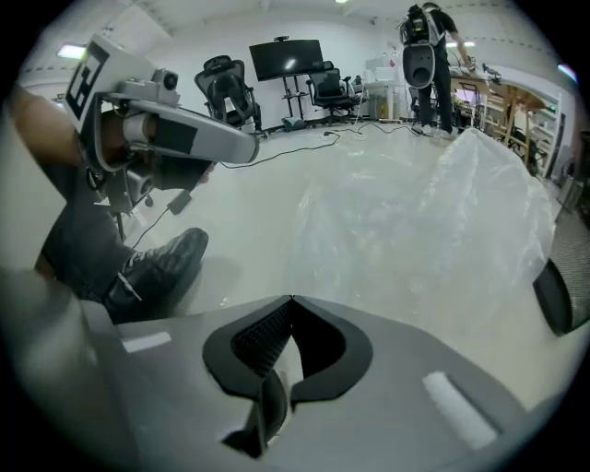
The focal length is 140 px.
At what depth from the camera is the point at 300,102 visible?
212.5 centimetres

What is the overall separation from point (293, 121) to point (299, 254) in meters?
2.621

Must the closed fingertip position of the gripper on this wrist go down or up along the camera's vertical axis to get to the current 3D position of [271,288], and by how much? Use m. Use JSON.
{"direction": "down", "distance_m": 0.026}

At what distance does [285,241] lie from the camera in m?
0.242

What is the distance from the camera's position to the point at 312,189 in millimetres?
354

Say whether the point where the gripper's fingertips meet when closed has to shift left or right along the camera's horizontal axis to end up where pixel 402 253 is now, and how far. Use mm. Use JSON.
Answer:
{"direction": "right", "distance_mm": 168}

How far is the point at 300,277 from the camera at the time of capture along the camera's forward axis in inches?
7.43

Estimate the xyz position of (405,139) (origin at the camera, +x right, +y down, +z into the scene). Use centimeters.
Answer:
(78.4, -64.9, 72.1)

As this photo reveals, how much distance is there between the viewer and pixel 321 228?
0.249 meters

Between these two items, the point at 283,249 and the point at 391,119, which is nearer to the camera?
the point at 283,249

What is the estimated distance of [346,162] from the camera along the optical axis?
0.465m

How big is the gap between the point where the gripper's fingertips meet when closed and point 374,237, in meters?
0.177

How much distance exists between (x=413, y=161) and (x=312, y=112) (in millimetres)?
2911

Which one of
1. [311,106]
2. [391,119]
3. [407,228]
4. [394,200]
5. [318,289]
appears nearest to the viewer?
[318,289]

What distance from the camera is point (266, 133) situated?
2.385 m

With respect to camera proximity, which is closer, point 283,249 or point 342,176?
point 283,249

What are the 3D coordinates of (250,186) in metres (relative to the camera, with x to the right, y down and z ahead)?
(-0.153, -0.155, 0.458)

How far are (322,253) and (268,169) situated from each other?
49.1cm

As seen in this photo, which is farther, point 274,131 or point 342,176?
point 274,131

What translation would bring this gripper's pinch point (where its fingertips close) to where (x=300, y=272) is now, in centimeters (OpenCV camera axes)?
(1.6, 0.6, 8.7)

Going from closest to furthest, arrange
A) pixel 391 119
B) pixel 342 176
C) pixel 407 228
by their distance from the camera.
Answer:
pixel 407 228
pixel 342 176
pixel 391 119

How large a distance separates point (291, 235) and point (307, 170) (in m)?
0.315

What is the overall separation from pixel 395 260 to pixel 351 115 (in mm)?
3387

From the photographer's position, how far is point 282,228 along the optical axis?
270mm

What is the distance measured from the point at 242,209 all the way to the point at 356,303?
328mm

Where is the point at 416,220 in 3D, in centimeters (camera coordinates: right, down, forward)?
(22.7, -1.9, 21.0)

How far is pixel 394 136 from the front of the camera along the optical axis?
802 millimetres
